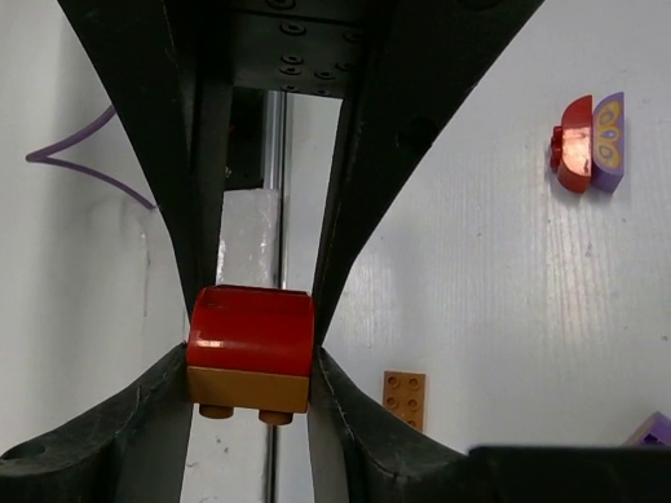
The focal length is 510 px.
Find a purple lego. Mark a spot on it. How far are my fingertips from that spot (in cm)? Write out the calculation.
Where the fingertips would meet: pixel (249, 356), depth ~ 14.9 cm
Purple lego: pixel (609, 115), depth ~ 35.4 cm
Ahead = object depth - fingertip depth = 35.4 - 14.9 = 20.5 cm
Right of the fingertips ~ 24.7 cm
Down from the fingertips ~ -14.4 cm
Straight-line distance = sqrt(ahead**2 + right**2 + down**2) = sqrt(20.5**2 + 24.7**2 + (-14.4)**2) = 35.2 cm
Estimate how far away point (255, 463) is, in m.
0.435
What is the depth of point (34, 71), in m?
0.660
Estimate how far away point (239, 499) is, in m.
0.435
